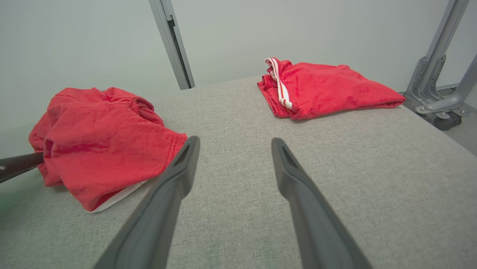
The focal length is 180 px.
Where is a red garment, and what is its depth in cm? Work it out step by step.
Pixel: (106, 143)
Edges: (47, 111), (151, 178)
Apparent span = sqrt((151 - 47)^2 + (178 - 111)^2) = 124 px
Actual span: about 14.6 cm
Distance = focal length * actual span / apparent span = 180 * 14.6 / 124 = 21.2 cm
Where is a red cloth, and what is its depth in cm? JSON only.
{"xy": [310, 90], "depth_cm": 30.1}
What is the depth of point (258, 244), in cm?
15.9
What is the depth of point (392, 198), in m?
0.174
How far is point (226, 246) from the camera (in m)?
0.161
